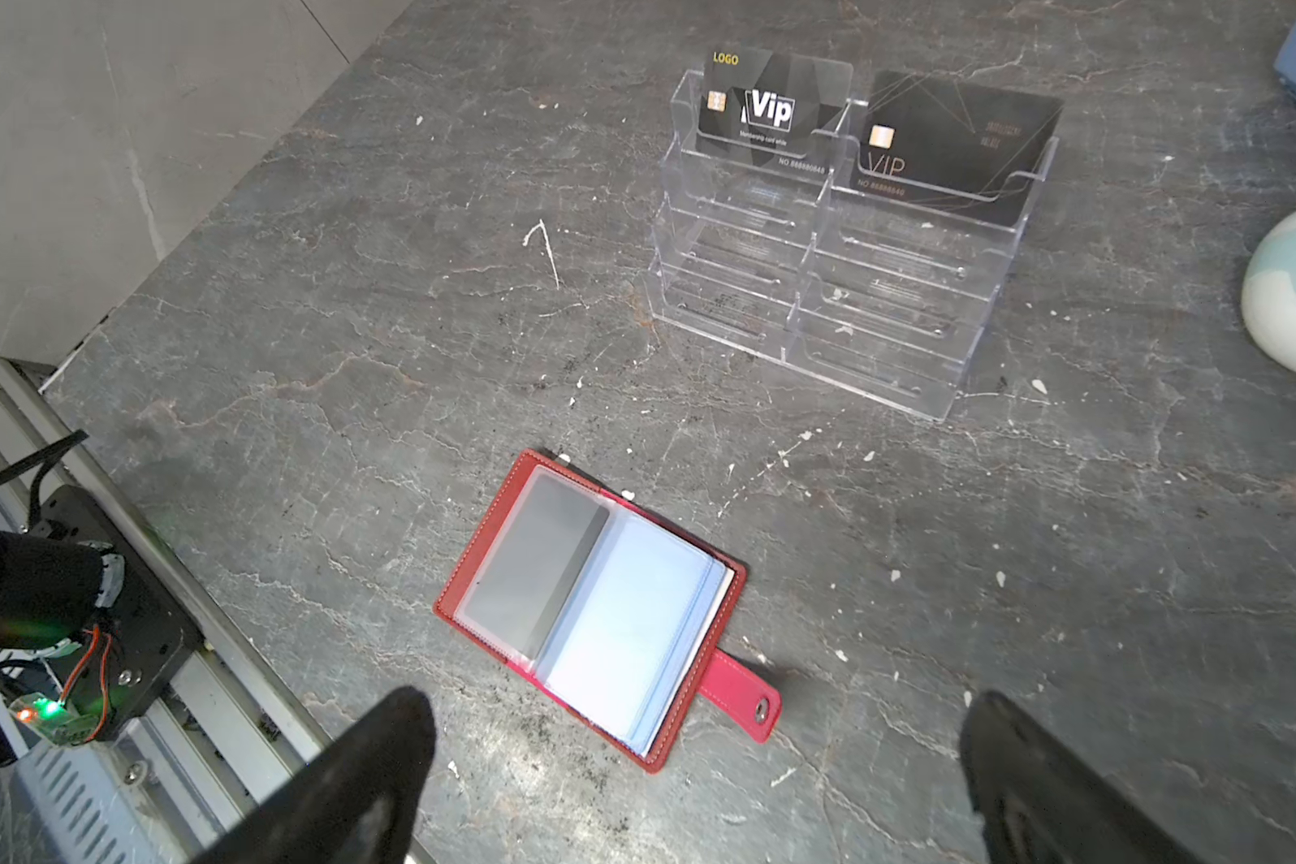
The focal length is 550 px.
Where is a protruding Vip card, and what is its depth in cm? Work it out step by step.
Location: (773, 96)
Edges: (702, 99), (840, 120)
Size in the image = sqrt((840 - 702)**2 + (120 - 99)**2) = 140 px
True size ~ 8.2 cm
Depth = focal length * true size / size in the image = 550 * 8.2 / 140 = 32.2 cm
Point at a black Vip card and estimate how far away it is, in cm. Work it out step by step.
Location: (947, 133)
Edges: (865, 121), (1037, 164)
Size in the image = sqrt((1037 - 865)**2 + (164 - 121)**2) = 177 px
True size ~ 8.5 cm
Depth = focal length * true size / size in the image = 550 * 8.5 / 177 = 26.4 cm
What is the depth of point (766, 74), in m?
0.300
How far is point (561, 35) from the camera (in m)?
0.528
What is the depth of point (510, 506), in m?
0.336
